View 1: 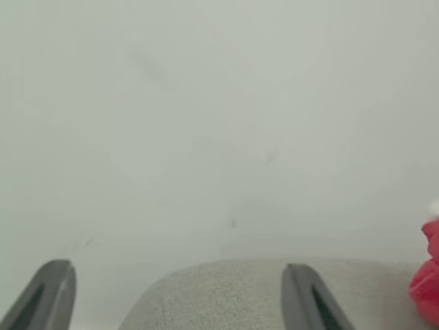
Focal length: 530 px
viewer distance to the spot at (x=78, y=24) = 55.5 cm.
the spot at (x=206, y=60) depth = 59.3 cm.
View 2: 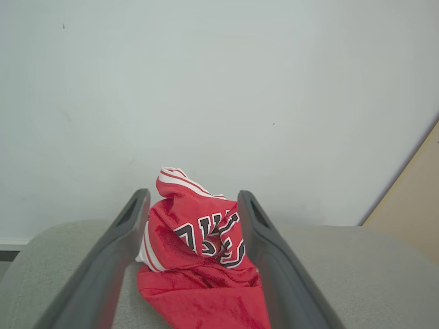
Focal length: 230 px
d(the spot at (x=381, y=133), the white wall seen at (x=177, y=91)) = 79.2 cm.
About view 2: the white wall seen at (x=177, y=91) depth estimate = 52.3 cm.
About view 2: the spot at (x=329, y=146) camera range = 81.0 cm.
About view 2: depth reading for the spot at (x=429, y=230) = 82.4 cm.
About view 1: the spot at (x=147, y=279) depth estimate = 68.1 cm.
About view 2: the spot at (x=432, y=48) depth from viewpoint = 78.9 cm.
